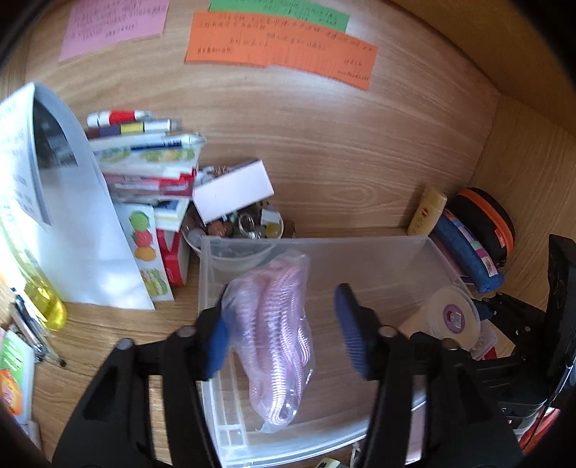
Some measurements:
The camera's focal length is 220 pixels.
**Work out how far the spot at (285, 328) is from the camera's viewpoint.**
The spot at (285, 328) sits 0.106 m from the camera.

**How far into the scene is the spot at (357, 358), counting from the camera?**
The spot at (357, 358) has a depth from the camera of 0.076 m.

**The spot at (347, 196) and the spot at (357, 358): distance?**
The real-world distance between the spot at (347, 196) and the spot at (357, 358) is approximately 0.270 m.

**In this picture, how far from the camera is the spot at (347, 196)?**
The depth of the spot at (347, 196) is 0.317 m.

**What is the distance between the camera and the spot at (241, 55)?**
The z-distance from the camera to the spot at (241, 55) is 0.169 m.

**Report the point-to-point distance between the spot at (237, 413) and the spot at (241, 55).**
The straight-line distance between the spot at (237, 413) and the spot at (241, 55) is 0.329 m.

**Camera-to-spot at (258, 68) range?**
Along the camera's viewing axis, the spot at (258, 68) is 0.184 m out.

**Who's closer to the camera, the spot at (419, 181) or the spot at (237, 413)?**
Checking the spot at (419, 181) against the spot at (237, 413), the one with less depth is the spot at (237, 413).

